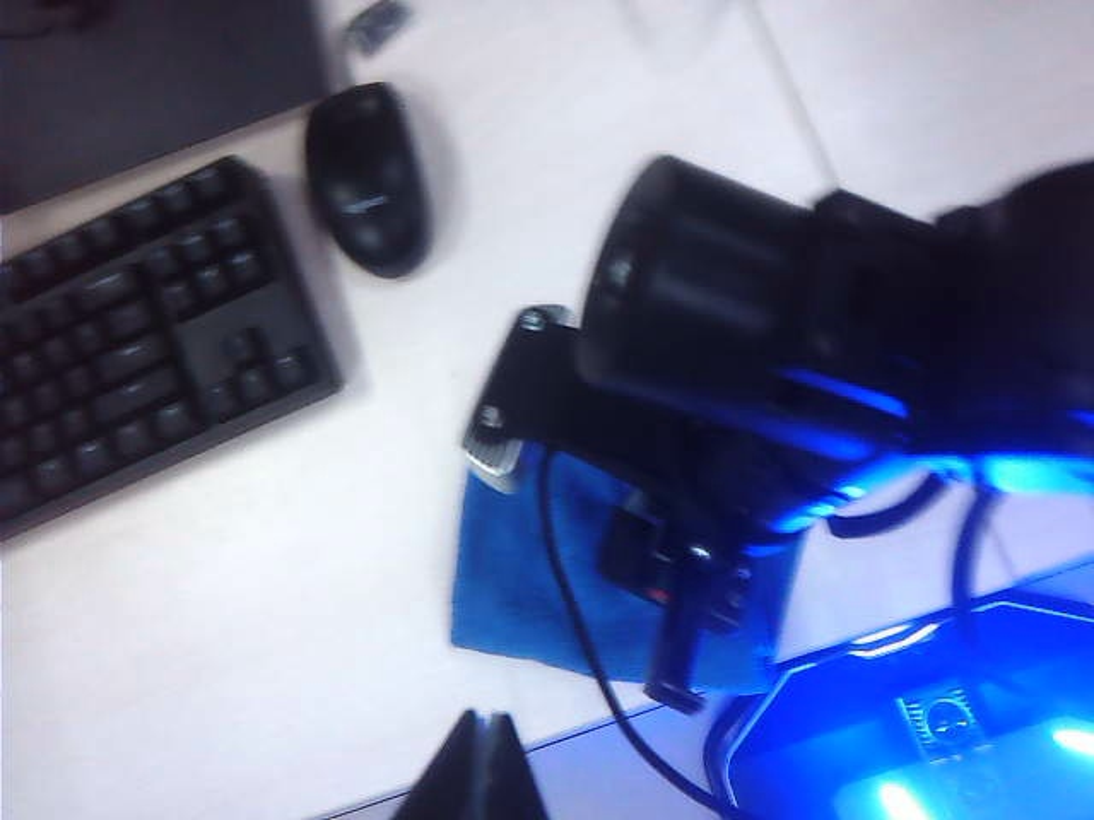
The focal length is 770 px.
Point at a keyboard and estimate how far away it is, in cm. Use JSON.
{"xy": [161, 332], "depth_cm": 40.8}
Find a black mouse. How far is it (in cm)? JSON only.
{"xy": [363, 166], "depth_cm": 40.8}
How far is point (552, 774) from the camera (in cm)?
38.3
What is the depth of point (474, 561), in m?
0.38
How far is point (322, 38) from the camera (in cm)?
45.3
